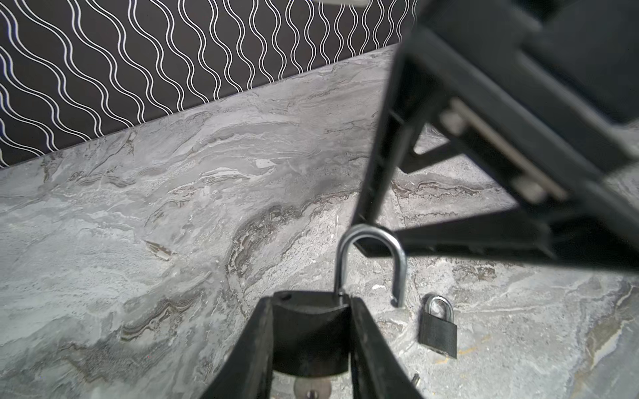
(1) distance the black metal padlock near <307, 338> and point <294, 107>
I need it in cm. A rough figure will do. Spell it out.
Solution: forty-four centimetres
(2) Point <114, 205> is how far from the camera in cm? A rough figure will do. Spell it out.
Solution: thirty-four centimetres
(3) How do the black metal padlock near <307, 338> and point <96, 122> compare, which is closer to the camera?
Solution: the black metal padlock near <307, 338>
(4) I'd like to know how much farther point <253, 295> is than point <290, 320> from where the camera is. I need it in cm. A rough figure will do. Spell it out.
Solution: seventeen centimetres
